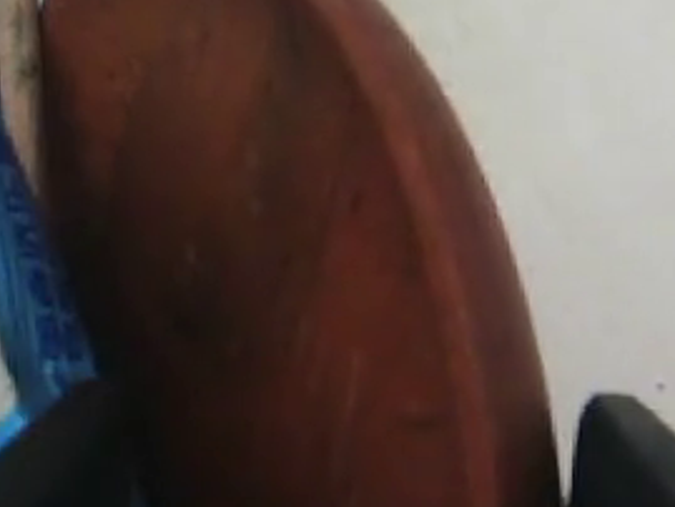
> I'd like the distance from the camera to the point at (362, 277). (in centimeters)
about 12.2 cm
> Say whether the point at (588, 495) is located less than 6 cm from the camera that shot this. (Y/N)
N
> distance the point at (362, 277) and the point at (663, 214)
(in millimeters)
about 140 mm
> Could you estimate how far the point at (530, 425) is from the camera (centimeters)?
about 11.2 cm
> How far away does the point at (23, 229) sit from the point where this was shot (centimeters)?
about 14.2 cm
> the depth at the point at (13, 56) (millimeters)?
about 182 mm
